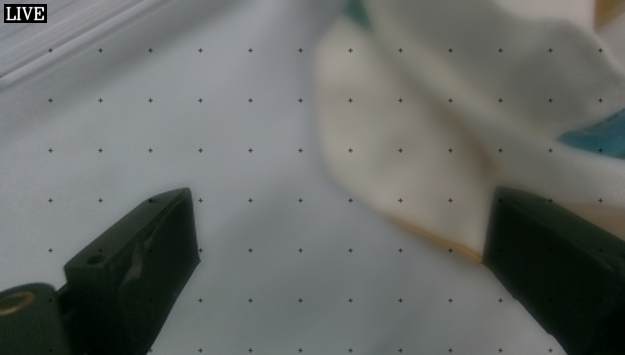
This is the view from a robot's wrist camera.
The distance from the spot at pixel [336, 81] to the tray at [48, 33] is 0.124m.
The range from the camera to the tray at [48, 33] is 0.141m.
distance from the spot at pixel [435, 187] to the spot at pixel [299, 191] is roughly 0.060m
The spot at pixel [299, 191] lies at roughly 0.148m from the camera.
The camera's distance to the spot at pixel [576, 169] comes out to 0.096m.
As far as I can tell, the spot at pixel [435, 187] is 0.148m from the camera.
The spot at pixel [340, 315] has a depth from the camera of 0.146m.
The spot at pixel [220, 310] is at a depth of 0.141m.
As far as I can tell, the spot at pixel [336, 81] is 0.142m from the camera.
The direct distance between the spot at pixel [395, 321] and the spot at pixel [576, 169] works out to 0.093m.
